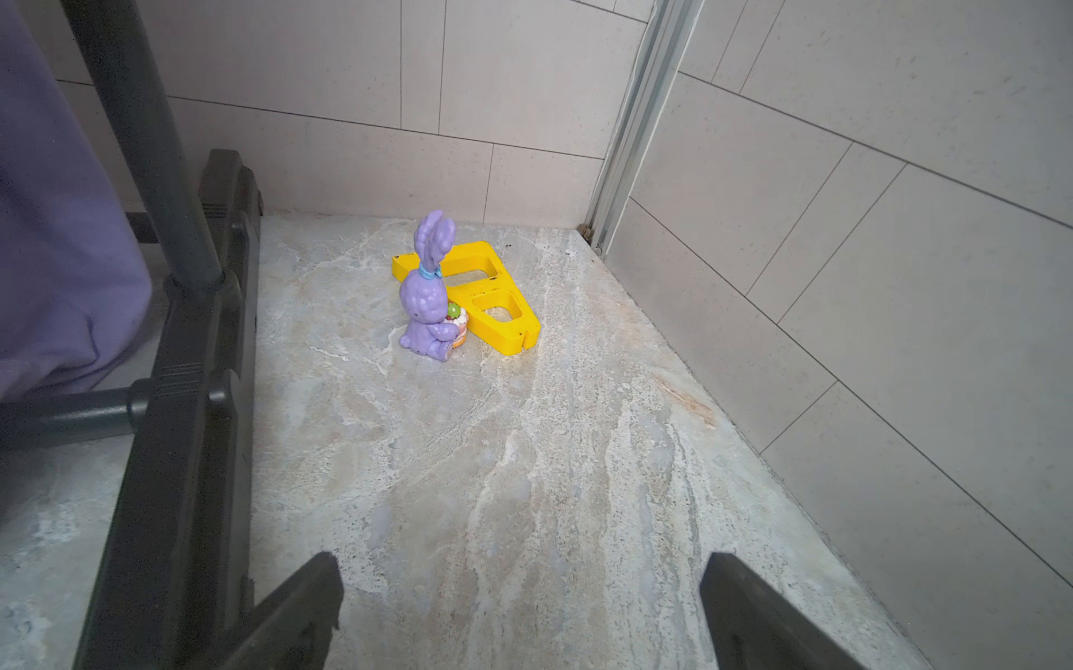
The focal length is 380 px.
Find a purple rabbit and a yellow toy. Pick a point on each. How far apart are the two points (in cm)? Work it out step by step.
Purple rabbit: pixel (430, 336), depth ≈ 25.8 cm
Yellow toy: pixel (493, 291), depth ≈ 31.9 cm
Gap across the image ≈ 5.4 cm
Depth gap = 31.9 - 25.8 = 6.1 cm
Total distance = √(gap across the image² + depth gap²) = √(5.4² + 6.1²) = 8.1 cm
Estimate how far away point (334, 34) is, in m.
0.325
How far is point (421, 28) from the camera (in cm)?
34.1
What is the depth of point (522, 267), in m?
0.395
